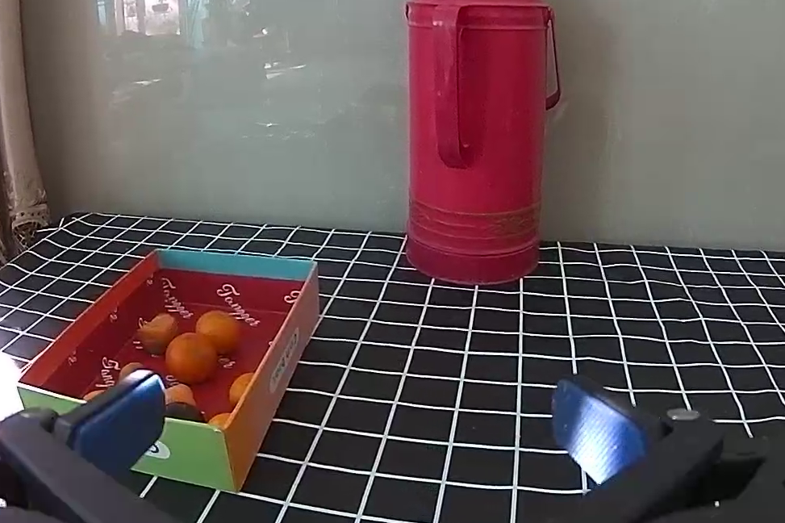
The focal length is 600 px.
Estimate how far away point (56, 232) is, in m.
0.79
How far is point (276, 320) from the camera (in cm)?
54.5
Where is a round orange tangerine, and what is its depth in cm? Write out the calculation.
Pixel: (189, 357)
Edge pixels: (171, 341), (210, 374)
Size in pixels = sqrt((210 - 171)**2 + (374 - 341)**2) = 51 px
Physical size ~ 4.0 cm
Depth = focal length * physical size / size in pixels = 600 * 4.0 / 51 = 47.1 cm
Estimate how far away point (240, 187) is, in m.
0.79
